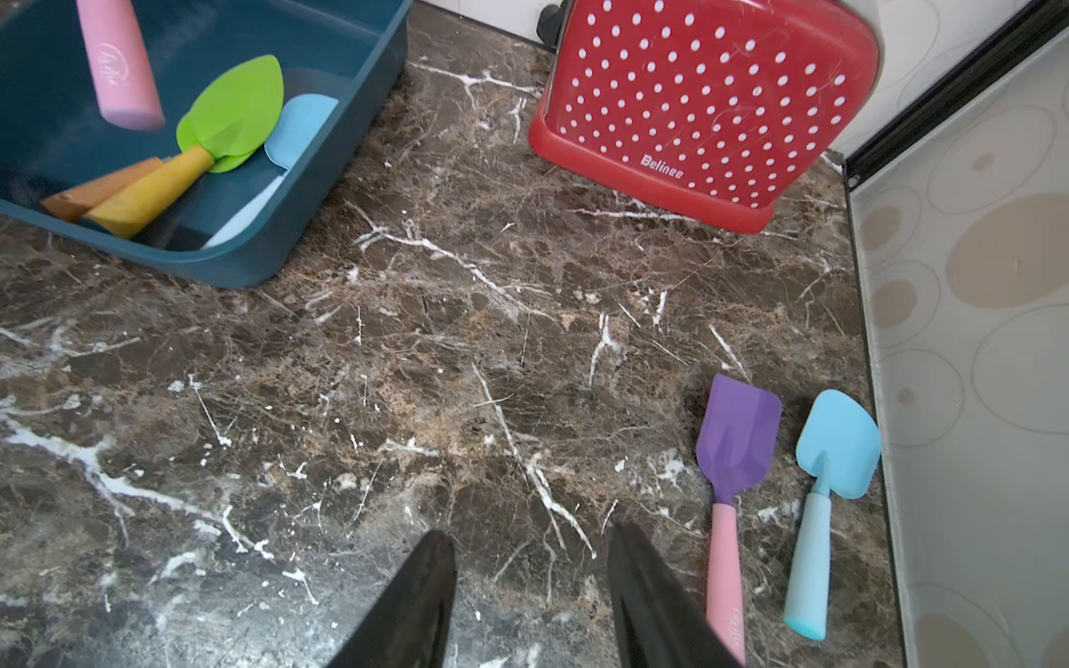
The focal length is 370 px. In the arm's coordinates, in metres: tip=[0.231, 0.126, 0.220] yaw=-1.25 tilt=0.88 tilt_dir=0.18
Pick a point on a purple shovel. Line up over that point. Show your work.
Purple shovel: pixel (740, 425)
Going straight down, the gripper lands at: (490, 519)
Offset right in the picture ≈ 0.213 m
Offset up in the picture ≈ 0.070 m
Picture right, in the arm's axes = (cos(yaw), sin(yaw)) = (cos(-1.25), sin(-1.25)) = (0.315, -0.949)
Picture up, in the arm's axes = (-sin(yaw), cos(yaw)) = (0.949, 0.315)
Move = offset right · picture right + offset up · picture up = 0.213 · (0.315, -0.949) + 0.070 · (0.949, 0.315) = (0.134, -0.180) m
New position = tip + move = (0.231, 0.126) + (0.134, -0.180) = (0.365, -0.054) m
Distance to move = √(0.134² + (-0.180)²) = 0.224 m
Lined up before the move (within 0.02 m)? 0.224 ≥ 0.02, so no
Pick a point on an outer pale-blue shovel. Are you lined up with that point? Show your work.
Outer pale-blue shovel: pixel (841, 435)
Going straight down, the gripper lands at: (490, 519)
Offset right in the picture ≈ 0.315 m
Offset up in the picture ≈ 0.066 m
Picture right, in the arm's axes = (cos(yaw), sin(yaw)) = (cos(-1.25), sin(-1.25)) = (0.315, -0.949)
Picture up, in the arm's axes = (-sin(yaw), cos(yaw)) = (0.949, 0.315)
Move = offset right · picture right + offset up · picture up = 0.315 · (0.315, -0.949) + 0.066 · (0.949, 0.315) = (0.162, -0.278) m
New position = tip + move = (0.231, 0.126) + (0.162, -0.278) = (0.393, -0.152) m
Distance to move = √(0.162² + (-0.278)²) = 0.322 m
Lined up (within 0.02 m)? 0.322 ≥ 0.02, so no
